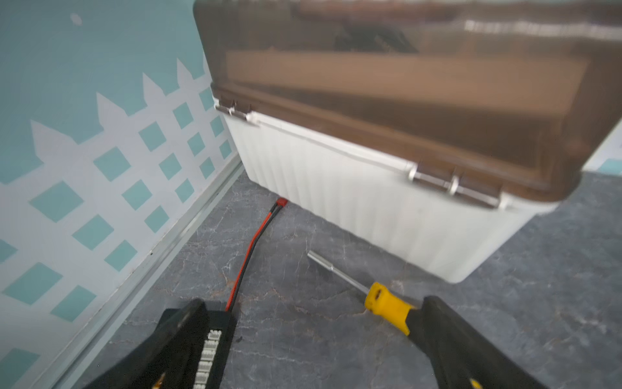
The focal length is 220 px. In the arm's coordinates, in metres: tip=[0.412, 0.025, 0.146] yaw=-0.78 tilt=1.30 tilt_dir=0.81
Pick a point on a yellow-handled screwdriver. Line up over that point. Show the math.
Yellow-handled screwdriver: at (386, 301)
Where the gripper would land: (320, 376)
Error right in the picture ≈ 0.063 m
Error up in the picture ≈ 0.047 m
Picture right, in the arm's axes = (cos(yaw), sin(yaw)) = (cos(-0.78), sin(-0.78)) = (0.711, -0.703)
Picture up, in the arm's axes = (-sin(yaw), cos(yaw)) = (0.703, 0.711)
Move = error right * picture right + error up * picture up = 0.063 * (0.711, -0.703) + 0.047 * (0.703, 0.711) = (0.078, -0.011) m
Goal = tip + move = (0.412, 0.025) + (0.078, -0.011) = (0.490, 0.014) m
Length of the move = sqrt(0.078^2 + (-0.011)^2) = 0.079 m
Lined up before the move (within 0.02 m)? 0.079 >= 0.02, so no
